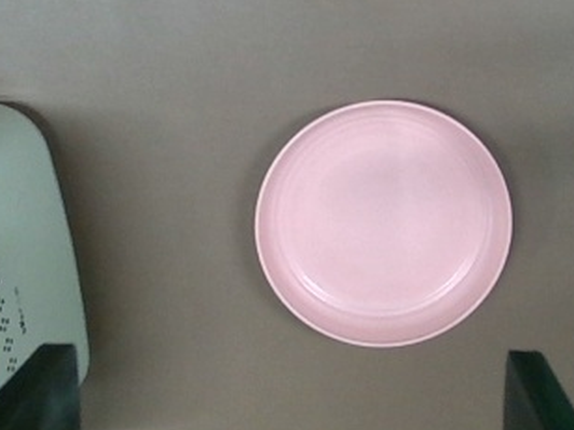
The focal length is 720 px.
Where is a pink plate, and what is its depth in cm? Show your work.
Location: (382, 224)
Endpoints: (254, 224), (511, 224)
Span in the image = 511 - 254 = 257 px
Physical span ≈ 20.2 cm
Depth = focal length · physical span / span in the image = 720 · 20.2 / 257 = 56.6 cm
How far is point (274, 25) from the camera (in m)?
0.554
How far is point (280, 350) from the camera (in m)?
0.597
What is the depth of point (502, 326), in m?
0.597
